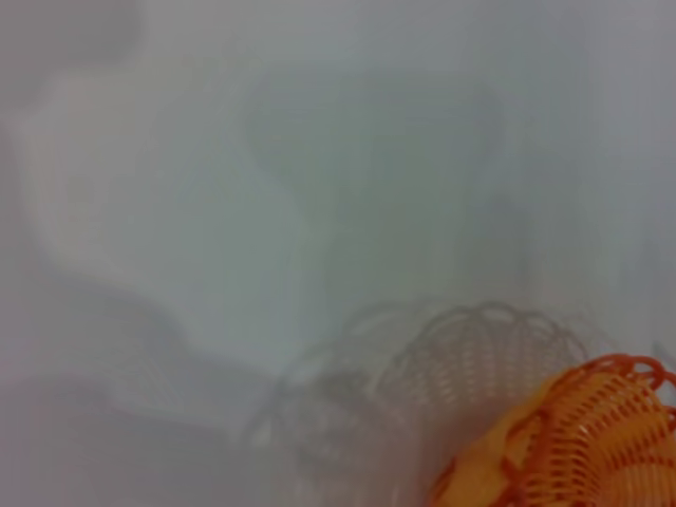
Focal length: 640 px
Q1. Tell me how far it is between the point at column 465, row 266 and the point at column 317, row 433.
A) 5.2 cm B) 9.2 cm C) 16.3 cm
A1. B

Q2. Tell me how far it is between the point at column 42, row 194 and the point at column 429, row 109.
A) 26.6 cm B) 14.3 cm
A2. B

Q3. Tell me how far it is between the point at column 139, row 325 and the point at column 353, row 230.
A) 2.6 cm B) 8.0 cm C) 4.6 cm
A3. B

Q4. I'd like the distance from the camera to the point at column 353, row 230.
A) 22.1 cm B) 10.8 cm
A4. A

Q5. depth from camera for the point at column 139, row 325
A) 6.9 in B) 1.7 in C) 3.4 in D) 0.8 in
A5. A

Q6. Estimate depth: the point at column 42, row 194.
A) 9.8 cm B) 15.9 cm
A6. B

